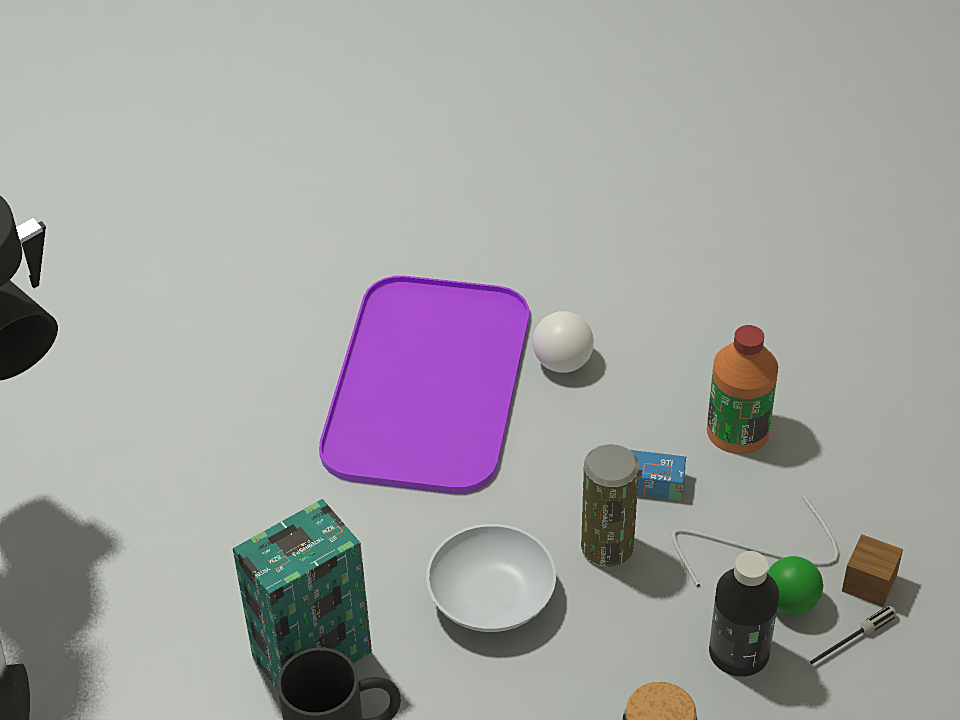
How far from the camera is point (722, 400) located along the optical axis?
1951 mm

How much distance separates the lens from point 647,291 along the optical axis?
216.6cm

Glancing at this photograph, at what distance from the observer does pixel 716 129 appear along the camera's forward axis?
2.360 m

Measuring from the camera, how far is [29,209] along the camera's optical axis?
7.484ft

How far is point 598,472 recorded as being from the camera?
1810 millimetres

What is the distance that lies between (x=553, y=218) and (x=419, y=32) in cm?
40.2

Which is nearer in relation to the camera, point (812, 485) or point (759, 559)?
point (759, 559)

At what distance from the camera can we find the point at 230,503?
1.964 m

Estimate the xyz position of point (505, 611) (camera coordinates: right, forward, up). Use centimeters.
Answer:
(2.5, 186.0, -24.6)

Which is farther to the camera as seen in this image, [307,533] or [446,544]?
[446,544]

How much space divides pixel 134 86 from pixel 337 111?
0.270m

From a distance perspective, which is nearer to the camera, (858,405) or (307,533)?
(307,533)

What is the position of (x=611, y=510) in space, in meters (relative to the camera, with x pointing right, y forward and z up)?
(0.127, 1.829, -0.145)

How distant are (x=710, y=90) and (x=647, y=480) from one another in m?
0.673

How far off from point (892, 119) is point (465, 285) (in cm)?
60.6

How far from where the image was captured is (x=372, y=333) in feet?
6.969

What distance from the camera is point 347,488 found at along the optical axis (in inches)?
77.77
